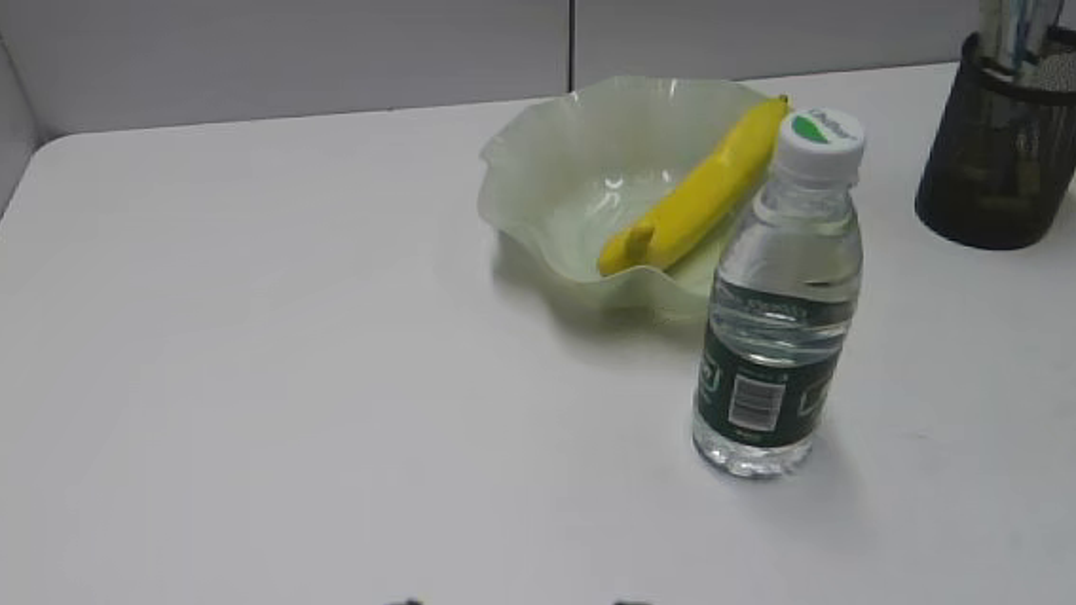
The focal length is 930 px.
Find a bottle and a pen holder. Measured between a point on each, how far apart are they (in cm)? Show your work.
Bottle: at (786, 285), depth ~ 36.5 cm
Pen holder: at (1010, 143), depth ~ 51.3 cm
Offset across the image ~ 19.4 cm
Depth offset = 51.3 - 36.5 = 14.8 cm
Straight-line distance = sqrt(offset across the image**2 + depth offset**2) = sqrt(19.4**2 + 14.8**2) = 24.4 cm
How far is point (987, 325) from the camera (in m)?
0.51
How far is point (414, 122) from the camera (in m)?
0.69
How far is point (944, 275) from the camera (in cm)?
54.0
